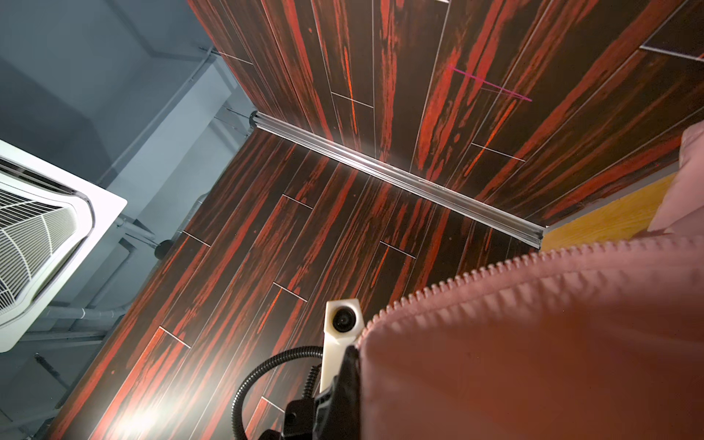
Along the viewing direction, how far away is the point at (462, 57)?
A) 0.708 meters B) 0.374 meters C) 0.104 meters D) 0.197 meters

B) 0.374 meters

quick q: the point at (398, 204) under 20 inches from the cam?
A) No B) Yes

A) No

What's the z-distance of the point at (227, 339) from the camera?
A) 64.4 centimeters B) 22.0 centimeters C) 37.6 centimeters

A) 64.4 centimeters

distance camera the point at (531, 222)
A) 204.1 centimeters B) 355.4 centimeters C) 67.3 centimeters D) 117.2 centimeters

C) 67.3 centimeters

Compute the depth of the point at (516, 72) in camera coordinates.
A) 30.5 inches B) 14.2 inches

B) 14.2 inches

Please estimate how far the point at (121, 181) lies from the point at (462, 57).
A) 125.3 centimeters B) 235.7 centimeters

B) 235.7 centimeters

